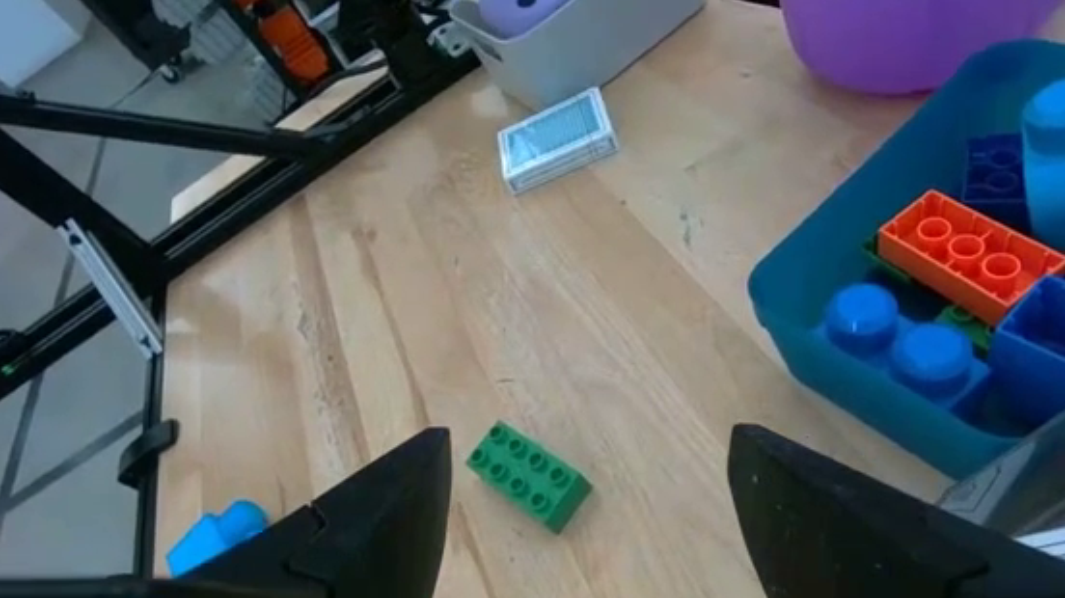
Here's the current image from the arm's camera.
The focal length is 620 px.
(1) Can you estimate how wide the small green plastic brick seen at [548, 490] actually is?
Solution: 3.1 centimeters
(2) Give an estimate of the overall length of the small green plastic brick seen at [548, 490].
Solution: 6.5 centimeters
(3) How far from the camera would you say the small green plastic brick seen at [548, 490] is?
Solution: 31.7 centimeters
